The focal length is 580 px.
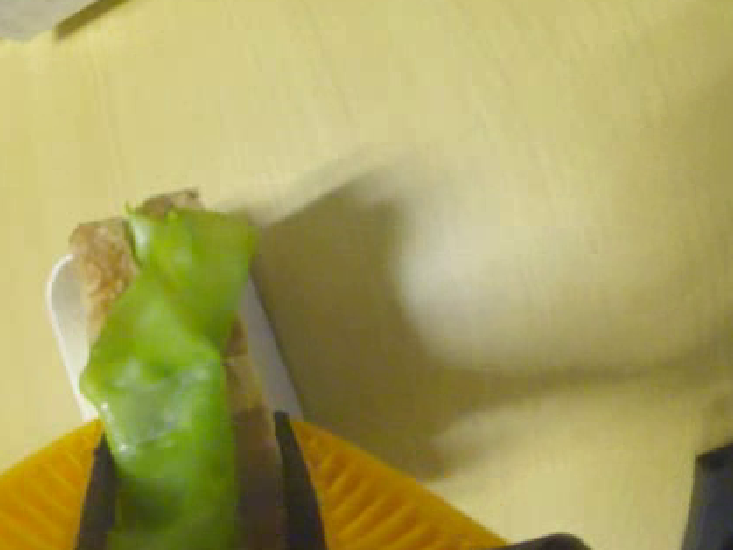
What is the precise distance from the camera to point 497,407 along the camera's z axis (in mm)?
212

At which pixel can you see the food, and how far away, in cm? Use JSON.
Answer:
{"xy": [170, 394], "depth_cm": 11.1}

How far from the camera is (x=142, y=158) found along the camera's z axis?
0.244 metres

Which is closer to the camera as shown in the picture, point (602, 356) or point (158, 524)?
point (158, 524)

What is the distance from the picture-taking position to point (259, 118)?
0.227 meters

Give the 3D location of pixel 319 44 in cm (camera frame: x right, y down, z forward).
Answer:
(-1.5, -10.8, 21.6)

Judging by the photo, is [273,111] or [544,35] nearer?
[544,35]

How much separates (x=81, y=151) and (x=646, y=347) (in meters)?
0.282

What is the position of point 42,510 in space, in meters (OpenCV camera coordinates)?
(-0.059, 0.057, 0.090)

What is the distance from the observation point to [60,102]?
0.256m

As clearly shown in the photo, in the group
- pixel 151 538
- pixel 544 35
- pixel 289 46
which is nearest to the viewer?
pixel 151 538

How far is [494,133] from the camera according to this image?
0.666 feet

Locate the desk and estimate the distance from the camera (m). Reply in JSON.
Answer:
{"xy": [562, 42], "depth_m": 0.191}

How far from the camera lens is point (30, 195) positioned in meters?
0.267

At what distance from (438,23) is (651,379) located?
0.176m

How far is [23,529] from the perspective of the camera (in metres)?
0.082

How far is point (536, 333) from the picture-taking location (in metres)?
0.206

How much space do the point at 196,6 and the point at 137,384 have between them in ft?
0.692

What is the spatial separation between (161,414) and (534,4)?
8.03 inches
